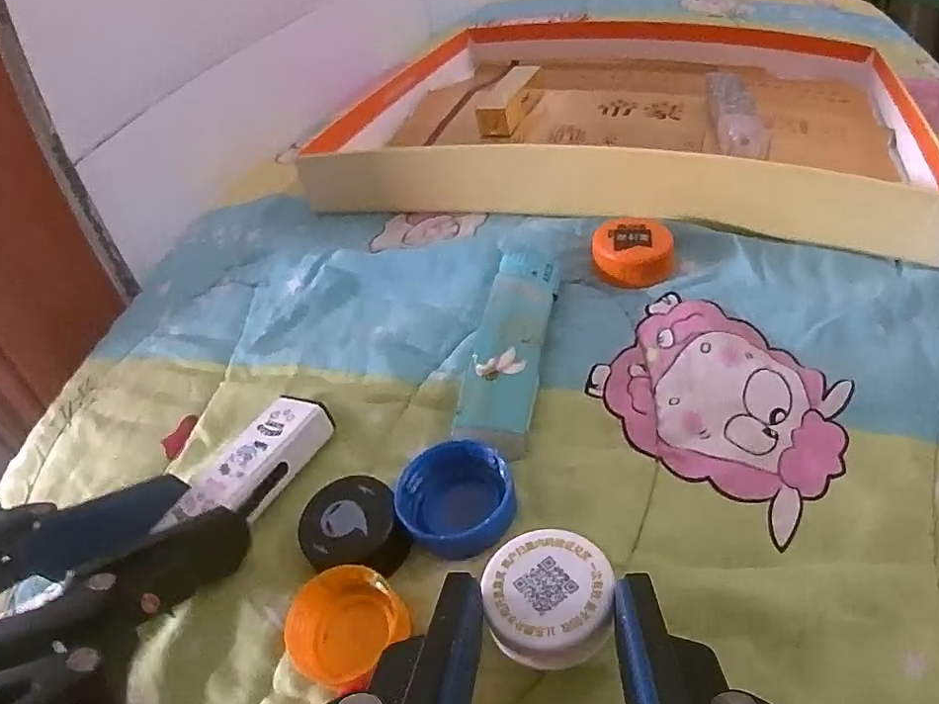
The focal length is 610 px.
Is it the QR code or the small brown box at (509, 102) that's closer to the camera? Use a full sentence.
Comparing how far the QR code and the small brown box at (509, 102) are from the camera, the nearer is the QR code.
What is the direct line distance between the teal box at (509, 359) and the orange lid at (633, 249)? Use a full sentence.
As the crow flies, the teal box at (509, 359) to the orange lid is 65 millimeters.
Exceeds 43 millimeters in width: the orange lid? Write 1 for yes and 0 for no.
0
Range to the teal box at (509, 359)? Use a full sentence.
The teal box at (509, 359) lies at roughly 182 millimeters from the camera.
